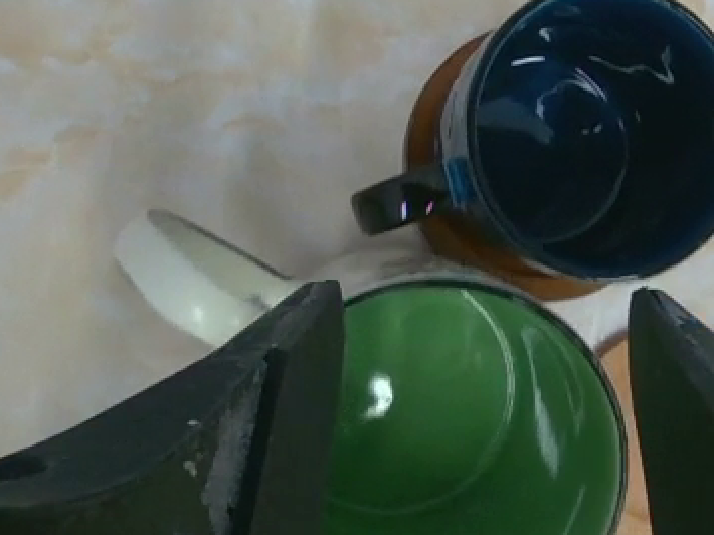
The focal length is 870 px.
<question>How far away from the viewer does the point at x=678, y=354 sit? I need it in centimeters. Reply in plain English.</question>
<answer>The z-distance from the camera to the point at x=678, y=354 is 10.7 cm.</answer>
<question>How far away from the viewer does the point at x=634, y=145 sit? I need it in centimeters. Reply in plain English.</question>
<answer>The z-distance from the camera to the point at x=634, y=145 is 31.4 cm.</answer>
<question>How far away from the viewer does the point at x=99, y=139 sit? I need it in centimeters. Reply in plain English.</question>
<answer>The z-distance from the camera to the point at x=99, y=139 is 32.7 cm.</answer>
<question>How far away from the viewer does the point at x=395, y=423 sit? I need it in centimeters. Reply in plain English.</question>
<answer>The z-distance from the camera to the point at x=395, y=423 is 33.2 cm.</answer>
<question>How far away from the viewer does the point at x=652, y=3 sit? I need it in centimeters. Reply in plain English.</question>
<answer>The z-distance from the camera to the point at x=652, y=3 is 24.5 cm.</answer>
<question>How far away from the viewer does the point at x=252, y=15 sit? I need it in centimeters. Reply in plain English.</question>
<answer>The z-distance from the camera to the point at x=252, y=15 is 32.9 cm.</answer>
